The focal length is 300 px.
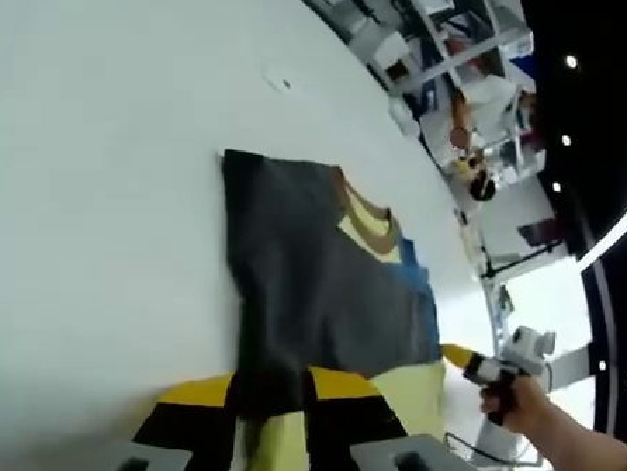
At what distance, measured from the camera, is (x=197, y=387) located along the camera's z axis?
8.6 centimetres

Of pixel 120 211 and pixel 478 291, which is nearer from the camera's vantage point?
pixel 120 211

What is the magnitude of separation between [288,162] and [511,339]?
1.348 feet

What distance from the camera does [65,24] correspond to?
90 millimetres

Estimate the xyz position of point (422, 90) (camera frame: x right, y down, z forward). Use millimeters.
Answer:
(1292, -1619, 2959)

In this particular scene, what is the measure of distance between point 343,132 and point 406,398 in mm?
311

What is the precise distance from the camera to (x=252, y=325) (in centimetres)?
13.4

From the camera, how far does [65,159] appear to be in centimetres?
8.5

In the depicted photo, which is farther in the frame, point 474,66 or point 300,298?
point 474,66

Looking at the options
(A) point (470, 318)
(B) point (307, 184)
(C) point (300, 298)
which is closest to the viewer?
(C) point (300, 298)

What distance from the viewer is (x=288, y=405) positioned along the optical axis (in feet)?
0.424

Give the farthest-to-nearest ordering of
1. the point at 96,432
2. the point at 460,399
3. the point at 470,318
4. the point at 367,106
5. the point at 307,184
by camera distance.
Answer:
the point at 470,318 > the point at 367,106 > the point at 460,399 > the point at 307,184 > the point at 96,432

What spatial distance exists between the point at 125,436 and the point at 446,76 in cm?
342.4

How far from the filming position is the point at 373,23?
1613 mm

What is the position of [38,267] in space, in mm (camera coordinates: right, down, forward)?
(-90, 11, 67)

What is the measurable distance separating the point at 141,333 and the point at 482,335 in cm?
124.8

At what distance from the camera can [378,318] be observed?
24.0cm

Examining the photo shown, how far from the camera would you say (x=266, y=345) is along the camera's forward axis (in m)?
0.129

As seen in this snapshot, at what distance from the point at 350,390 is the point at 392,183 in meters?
0.418

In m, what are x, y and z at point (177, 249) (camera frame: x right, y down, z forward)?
(-0.058, 0.006, 0.119)

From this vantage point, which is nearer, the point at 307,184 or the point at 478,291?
the point at 307,184

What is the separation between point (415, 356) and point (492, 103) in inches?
53.68

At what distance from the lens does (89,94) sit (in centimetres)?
10.0
